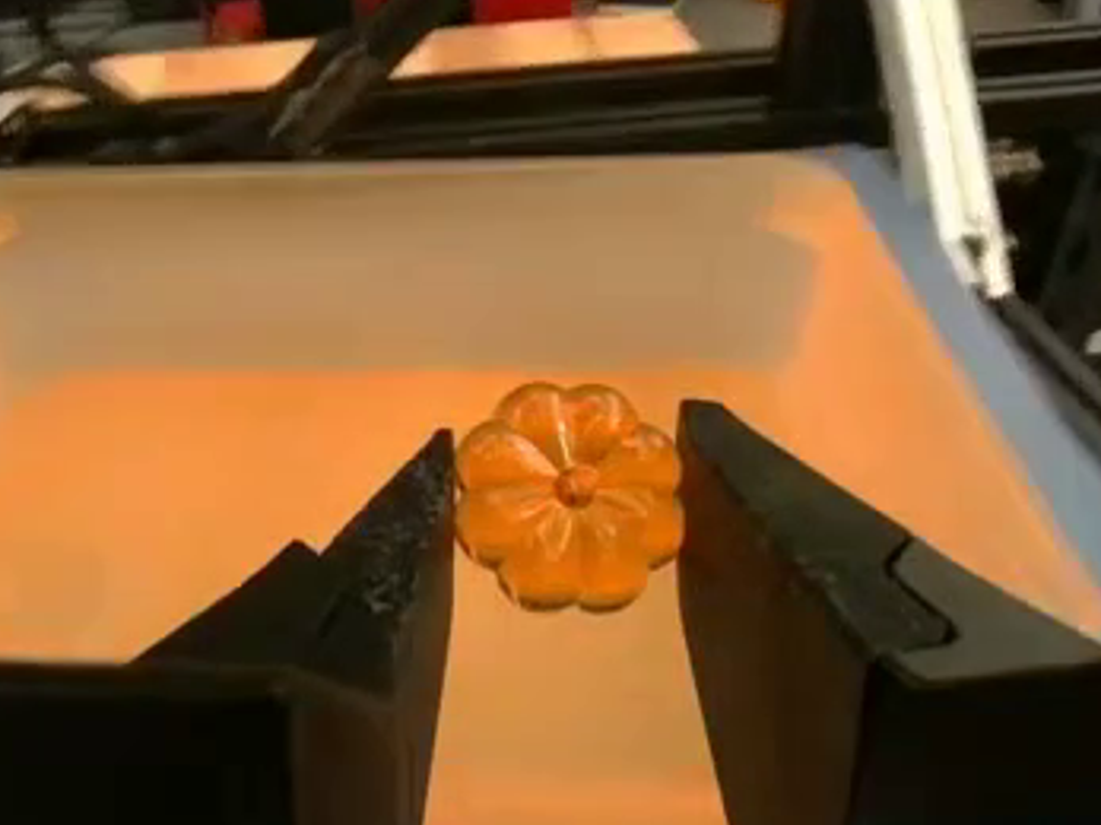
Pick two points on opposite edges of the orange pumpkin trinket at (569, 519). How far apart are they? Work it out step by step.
True size: about 2.0 cm
Edges: (569, 391), (569, 604)
Apparent size = 604 - 391 = 213 px
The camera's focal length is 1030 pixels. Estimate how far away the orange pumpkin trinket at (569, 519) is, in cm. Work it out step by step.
Distance = focal length * true size / apparent size = 1030 * 2.0 / 213 = 9.7 cm
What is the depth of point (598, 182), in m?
0.29
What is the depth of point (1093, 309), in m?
0.47
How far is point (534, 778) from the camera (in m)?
0.21
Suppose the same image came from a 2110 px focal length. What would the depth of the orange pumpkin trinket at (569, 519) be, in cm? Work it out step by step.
Distance = focal length * true size / apparent size = 2110 * 2.0 / 213 = 19.8 cm
